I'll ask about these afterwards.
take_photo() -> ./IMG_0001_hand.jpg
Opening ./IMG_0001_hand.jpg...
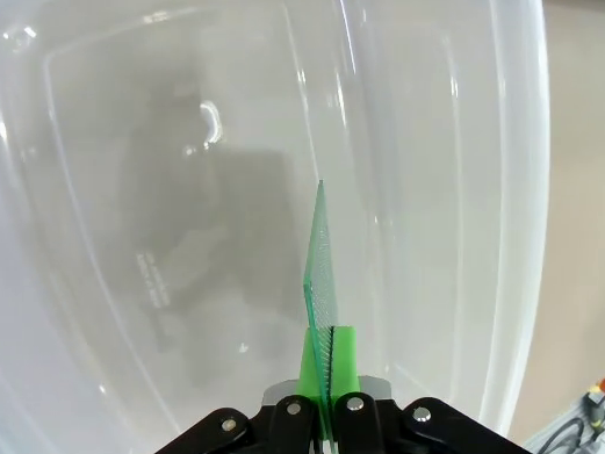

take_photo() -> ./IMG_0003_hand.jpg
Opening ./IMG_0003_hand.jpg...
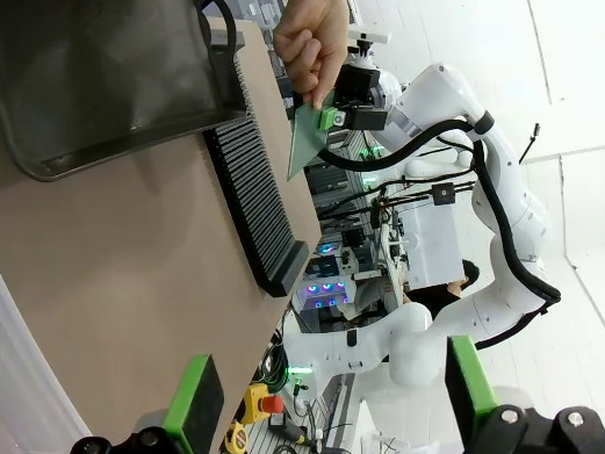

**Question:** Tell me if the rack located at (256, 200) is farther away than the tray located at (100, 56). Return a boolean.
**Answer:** True

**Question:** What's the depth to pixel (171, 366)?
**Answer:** 48.5 centimeters.

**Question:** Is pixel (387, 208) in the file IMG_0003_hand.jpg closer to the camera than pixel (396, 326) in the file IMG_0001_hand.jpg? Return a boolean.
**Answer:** False

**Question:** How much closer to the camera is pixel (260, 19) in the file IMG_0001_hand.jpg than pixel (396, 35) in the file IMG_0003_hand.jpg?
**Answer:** 373.8 centimeters.

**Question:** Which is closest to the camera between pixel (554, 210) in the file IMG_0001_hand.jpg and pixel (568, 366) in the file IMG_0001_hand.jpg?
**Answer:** Pixel (554, 210) in the file IMG_0001_hand.jpg.

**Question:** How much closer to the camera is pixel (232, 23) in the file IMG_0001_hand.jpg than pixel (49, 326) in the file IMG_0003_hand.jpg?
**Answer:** 15.7 centimeters.

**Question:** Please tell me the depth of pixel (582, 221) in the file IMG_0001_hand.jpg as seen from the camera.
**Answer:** 29.8 centimeters.

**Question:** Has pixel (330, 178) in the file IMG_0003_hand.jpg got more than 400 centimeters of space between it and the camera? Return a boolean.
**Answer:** False

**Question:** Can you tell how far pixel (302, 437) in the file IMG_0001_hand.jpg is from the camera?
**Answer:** 9.1 centimeters.

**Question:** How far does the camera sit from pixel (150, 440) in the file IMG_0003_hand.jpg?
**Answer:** 9.9 centimeters.

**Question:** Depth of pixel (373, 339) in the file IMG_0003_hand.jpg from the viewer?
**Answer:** 100.5 centimeters.

